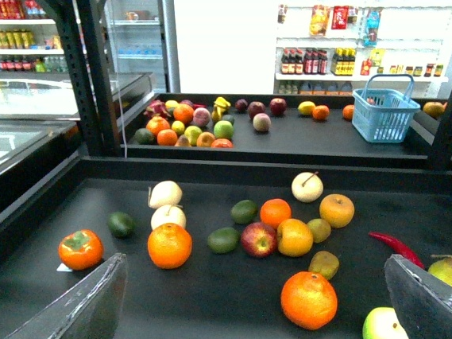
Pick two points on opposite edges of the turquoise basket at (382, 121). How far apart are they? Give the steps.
Physical span ≈ 26.2 cm
Opposite edges: (354, 108), (419, 108)
Apparent span = 419 − 354 = 65 px
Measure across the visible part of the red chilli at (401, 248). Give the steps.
Physical span ≈ 12.7 cm
Opposite edges: (374, 231), (421, 261)
Apparent span = √((421 − 374)² + (261 − 231)²) = 56 px
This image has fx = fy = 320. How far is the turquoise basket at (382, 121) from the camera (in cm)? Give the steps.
Depth = focal length × physical span / apparent span = 320 × 26.2 / 65 = 129.0 cm
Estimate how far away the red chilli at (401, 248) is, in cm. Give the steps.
Depth = focal length × physical span / apparent span = 320 × 12.7 / 56 = 72.6 cm
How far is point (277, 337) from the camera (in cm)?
55.4
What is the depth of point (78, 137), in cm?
112.8
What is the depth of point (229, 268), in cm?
69.6
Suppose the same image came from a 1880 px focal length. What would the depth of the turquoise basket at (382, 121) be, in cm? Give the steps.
Depth = focal length × physical span / apparent span = 1880 × 26.2 / 65 = 757.8 cm
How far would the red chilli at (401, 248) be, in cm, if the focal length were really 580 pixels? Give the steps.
Depth = focal length × physical span / apparent span = 580 × 12.7 / 56 = 131.5 cm
